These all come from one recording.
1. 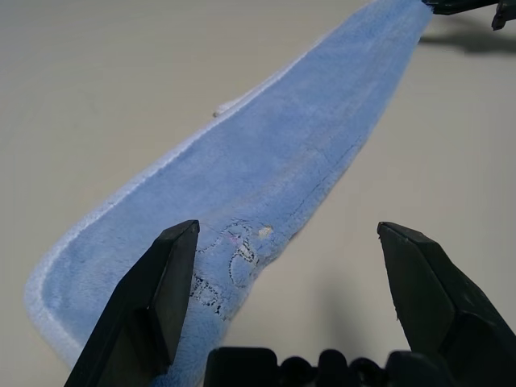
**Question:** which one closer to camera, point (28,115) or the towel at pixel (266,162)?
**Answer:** It's the towel at pixel (266,162).

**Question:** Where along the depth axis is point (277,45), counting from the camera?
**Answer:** 35.5 cm or so.

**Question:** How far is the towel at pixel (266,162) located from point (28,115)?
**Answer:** I get 23.0 cm.

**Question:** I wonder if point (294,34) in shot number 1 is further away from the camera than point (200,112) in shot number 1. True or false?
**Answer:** true

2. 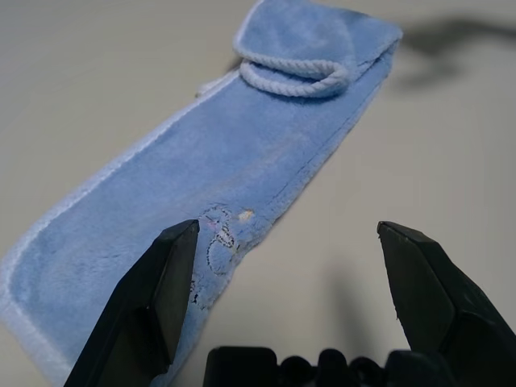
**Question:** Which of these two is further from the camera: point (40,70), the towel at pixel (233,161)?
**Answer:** That's point (40,70).

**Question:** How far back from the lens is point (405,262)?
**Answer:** 10.0 cm from the camera.

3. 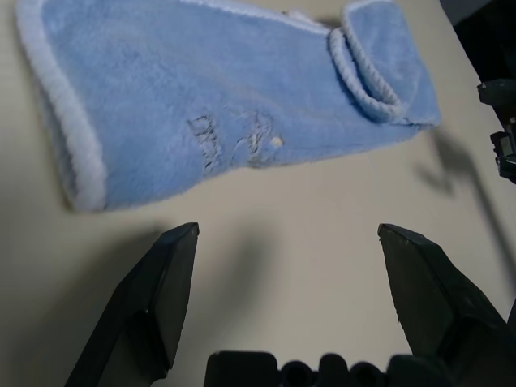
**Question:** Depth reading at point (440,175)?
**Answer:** The camera is 34.7 cm from point (440,175).

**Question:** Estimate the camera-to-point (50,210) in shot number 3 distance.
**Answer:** Point (50,210) in shot number 3 sits about 11.2 cm away.

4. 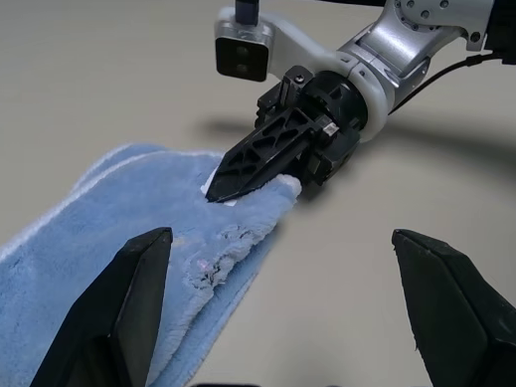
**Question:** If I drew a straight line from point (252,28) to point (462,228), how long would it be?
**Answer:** About 18.5 cm apart.

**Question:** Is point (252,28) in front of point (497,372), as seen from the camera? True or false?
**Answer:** false

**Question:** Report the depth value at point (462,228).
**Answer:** Close to 24.6 cm.

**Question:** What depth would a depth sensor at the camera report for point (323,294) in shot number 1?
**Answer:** 16.4 cm.

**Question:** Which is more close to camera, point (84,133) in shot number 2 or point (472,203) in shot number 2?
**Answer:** Point (472,203) in shot number 2, I think.

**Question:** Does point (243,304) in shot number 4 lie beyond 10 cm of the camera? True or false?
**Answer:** true

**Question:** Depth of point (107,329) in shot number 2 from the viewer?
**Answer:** Estimated at 6.5 cm.

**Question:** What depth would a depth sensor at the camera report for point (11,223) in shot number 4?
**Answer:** 24.2 cm.

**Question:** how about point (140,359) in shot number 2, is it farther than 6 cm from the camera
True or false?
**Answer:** true

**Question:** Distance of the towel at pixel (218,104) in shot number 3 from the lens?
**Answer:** I'd say 13.1 cm.

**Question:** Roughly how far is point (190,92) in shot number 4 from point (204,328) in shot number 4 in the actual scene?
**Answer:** Straight line: 26.0 cm.

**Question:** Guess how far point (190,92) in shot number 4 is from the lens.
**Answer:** I'd say 38.6 cm.

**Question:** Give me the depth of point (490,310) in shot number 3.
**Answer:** Somewhere near 7.1 cm.

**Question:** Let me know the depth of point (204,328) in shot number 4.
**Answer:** About 19.1 cm.

